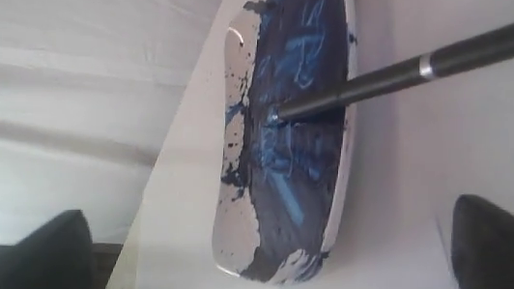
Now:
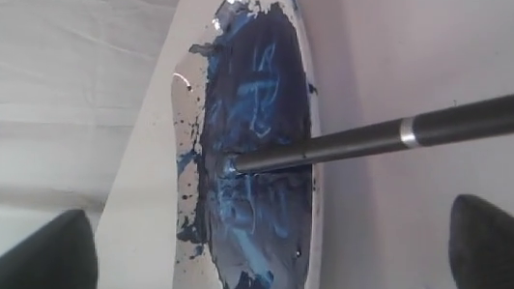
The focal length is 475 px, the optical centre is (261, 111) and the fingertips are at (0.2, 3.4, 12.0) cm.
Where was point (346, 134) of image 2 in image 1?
[375, 74]
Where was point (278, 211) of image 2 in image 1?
[313, 155]
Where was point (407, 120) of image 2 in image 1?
[426, 55]
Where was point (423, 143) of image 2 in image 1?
[440, 74]
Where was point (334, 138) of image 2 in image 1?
[365, 78]
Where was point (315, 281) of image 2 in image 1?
[338, 210]
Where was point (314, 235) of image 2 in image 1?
[341, 170]
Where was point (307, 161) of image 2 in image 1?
[341, 103]
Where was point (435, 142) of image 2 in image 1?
[450, 72]
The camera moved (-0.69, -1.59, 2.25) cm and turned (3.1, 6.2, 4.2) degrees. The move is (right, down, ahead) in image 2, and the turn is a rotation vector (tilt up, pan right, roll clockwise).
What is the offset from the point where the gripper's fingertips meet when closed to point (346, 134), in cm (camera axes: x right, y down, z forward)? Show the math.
In image 1: (375, 74)
Lens distortion: small
With the camera's turn undone = (375, 74) rotated by (-3.1, -6.2, -4.2) degrees = (320, 94)
Shift in y = 94 - 134 = -40 px
Pixels from centre = 94 - 111 = -17 px
Depth = (focal length · move down - pixels from centre · move ahead) / shift = (475 · (-1.59) - (-17) · 2.25) / (-40) = (-755.25 - (-38.25)) / (-40) = -717 / (-40) = 17.9 cm
Right of the camera = (x - centre x) · depth / focal length = (346 - 261) · 17.9 / 475 = 3.2 cm
Down from the camera = (y - centre y) · depth / focal length = (134 - 111) · 17.9 / 475 = 0.9 cm
From the fingertips = (right, down, depth) - fingertips = (3.2, 0.9, 17.9) - (0.2, 3.4, 12.0) = (3.0, -2.5, 5.9) cm
Between the fingers? no
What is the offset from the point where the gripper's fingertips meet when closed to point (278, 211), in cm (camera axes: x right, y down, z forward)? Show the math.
In image 1: (313, 155)
Lens distortion: small
With the camera's turn undone = (313, 155) rotated by (-3.1, -6.2, -4.2) degrees = (266, 179)
Shift in y = 179 - 211 = -32 px
Pixels from centre = 179 - 111 = 68 px
Depth = (focal length · move down - pixels from centre · move ahead) / shift = (475 · (-1.59) - 68 · 2.25) / (-32) = (-755.25 - 153) / (-32) = -908.25 / (-32) = 28.4 cm
Right of the camera = (x - centre x) · depth / focal length = (278 - 261) · 28.4 / 475 = 1.0 cm
Down from the camera = (y - centre y) · depth / focal length = (211 - 111) · 28.4 / 475 = 6.0 cm
From the fingertips = (right, down, depth) - fingertips = (1.0, 6.0, 28.4) - (0.2, 3.4, 12.0) = (0.8, 2.6, 16.4) cm
Between the fingers? no
